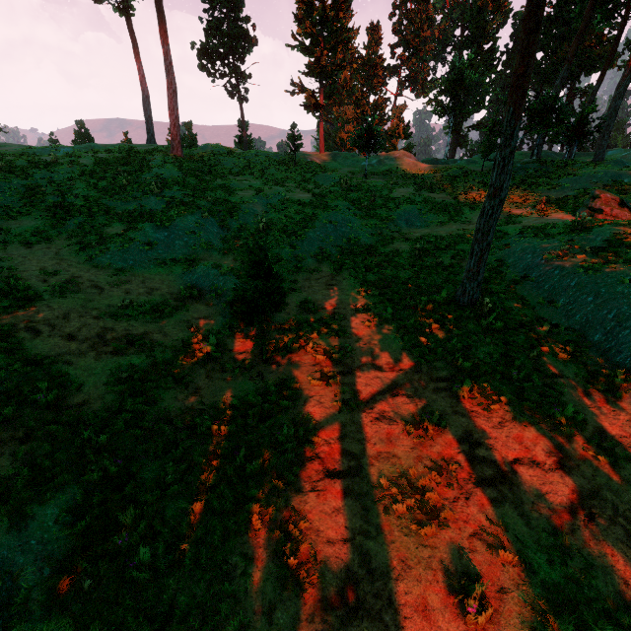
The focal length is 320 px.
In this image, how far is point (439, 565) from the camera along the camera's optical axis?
5.11 m

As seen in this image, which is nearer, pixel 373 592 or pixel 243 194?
pixel 373 592

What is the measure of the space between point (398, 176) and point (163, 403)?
32.5 m

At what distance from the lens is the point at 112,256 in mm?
13922

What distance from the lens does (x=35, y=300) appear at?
10523 millimetres

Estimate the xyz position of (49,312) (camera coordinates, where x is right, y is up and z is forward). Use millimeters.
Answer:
(-8586, 112, 10195)

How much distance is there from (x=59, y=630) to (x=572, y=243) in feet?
57.6

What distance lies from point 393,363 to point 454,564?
16.9 feet

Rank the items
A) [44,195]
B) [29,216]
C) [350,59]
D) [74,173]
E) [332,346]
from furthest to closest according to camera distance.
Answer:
[350,59], [74,173], [44,195], [29,216], [332,346]

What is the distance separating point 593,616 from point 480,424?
11.6ft

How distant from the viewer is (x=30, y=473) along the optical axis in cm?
556

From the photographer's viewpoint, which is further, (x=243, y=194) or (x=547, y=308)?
(x=243, y=194)

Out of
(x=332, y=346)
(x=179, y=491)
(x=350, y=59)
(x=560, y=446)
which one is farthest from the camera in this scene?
(x=350, y=59)

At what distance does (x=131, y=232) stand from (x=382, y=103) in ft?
176

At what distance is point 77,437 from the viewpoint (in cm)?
640

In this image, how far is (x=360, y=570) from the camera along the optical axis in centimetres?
503

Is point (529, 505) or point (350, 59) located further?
point (350, 59)

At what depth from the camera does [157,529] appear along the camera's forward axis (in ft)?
17.2

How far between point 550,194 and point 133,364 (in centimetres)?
2868

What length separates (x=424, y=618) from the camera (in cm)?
454

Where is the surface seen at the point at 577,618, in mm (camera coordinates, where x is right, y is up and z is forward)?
(3779, -4377, 4555)

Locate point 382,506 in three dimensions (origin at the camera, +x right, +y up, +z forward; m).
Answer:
(1.25, -3.57, 5.91)

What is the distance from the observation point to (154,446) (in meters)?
6.77
